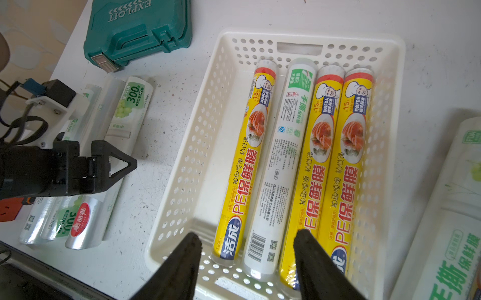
How big is the sideways gap from the hand to the white basket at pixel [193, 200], and which way in mm?
Answer:
left: 84
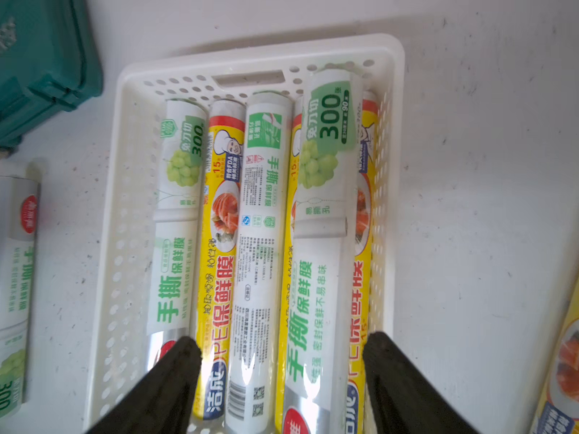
How big is the sideways gap from the hand to the white basket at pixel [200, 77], and which way in mm?
Answer:
left: 71
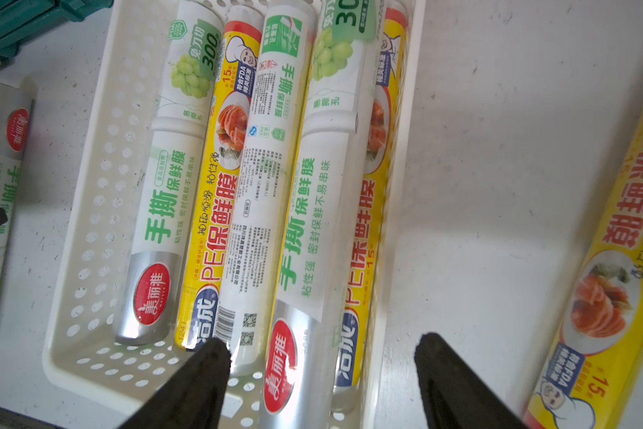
How big is the sideways gap from the hand to the white basket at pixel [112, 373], and which way in mm?
Answer:
left: 165
